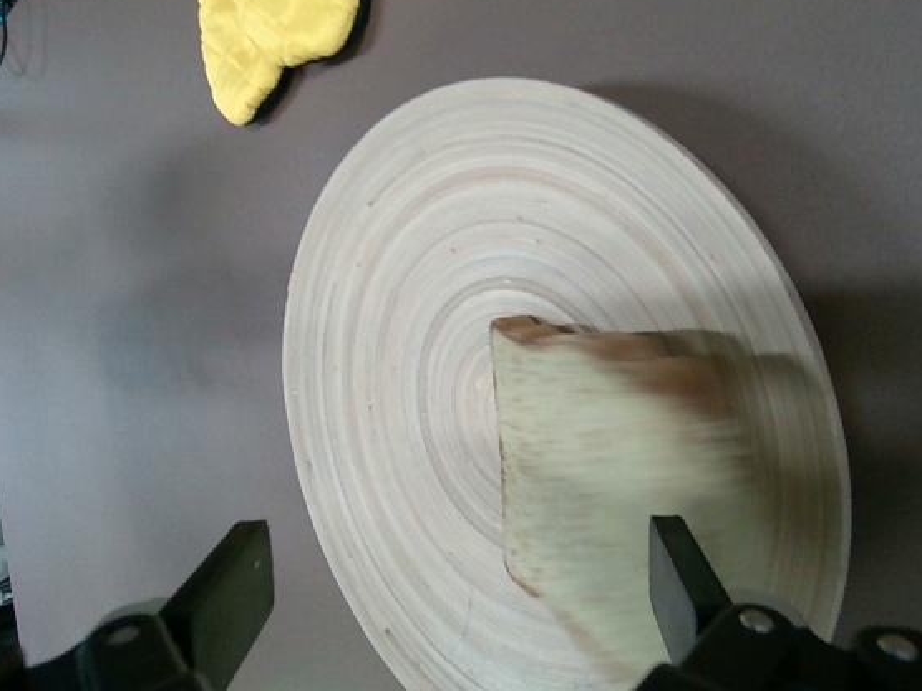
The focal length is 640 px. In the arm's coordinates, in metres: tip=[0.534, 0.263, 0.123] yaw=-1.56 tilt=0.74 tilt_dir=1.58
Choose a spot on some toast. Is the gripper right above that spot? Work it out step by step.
Toast: pixel (614, 459)
Going straight down, the gripper lands at: (635, 441)
Gap right in the picture ≈ -0.008 m
Gap up in the picture ≈ -0.008 m
Picture right, in the arm's axes = (cos(yaw), sin(yaw)) = (cos(-1.56), sin(-1.56)) = (0.011, -1.000)
Picture up, in the arm's axes = (-sin(yaw), cos(yaw)) = (1.000, 0.011)
Move = gap right × picture right + gap up × picture up = -0.008 × (0.011, -1.000) + (-0.008) × (1.000, 0.011) = (-0.008, 0.008) m
Target = tip + move = (0.534, 0.263) + (-0.008, 0.008) = (0.526, 0.271) m
Distance to move = √((-0.008)² + 0.008²) = 0.011 m
Lined up (within 0.02 m)? 0.011 < 0.02, so yes
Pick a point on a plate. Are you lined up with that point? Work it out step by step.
Plate: pixel (400, 327)
Going straight down, the gripper lands at: (635, 441)
Gap right in the picture ≈ -0.154 m
Gap up in the picture ≈ 0.024 m
Picture right, in the arm's axes = (cos(yaw), sin(yaw)) = (cos(-1.56), sin(-1.56)) = (0.011, -1.000)
Picture up, in the arm's axes = (-sin(yaw), cos(yaw)) = (1.000, 0.011)
Move = gap right × picture right + gap up × picture up = -0.154 × (0.011, -1.000) + 0.024 × (1.000, 0.011) = (0.022, 0.154) m
Target = tip + move = (0.534, 0.263) + (0.022, 0.154) = (0.556, 0.417) m
Distance to move = √(0.022² + 0.154²) = 0.156 m
Lined up (within 0.02 m)? 0.156 ≥ 0.02, so no
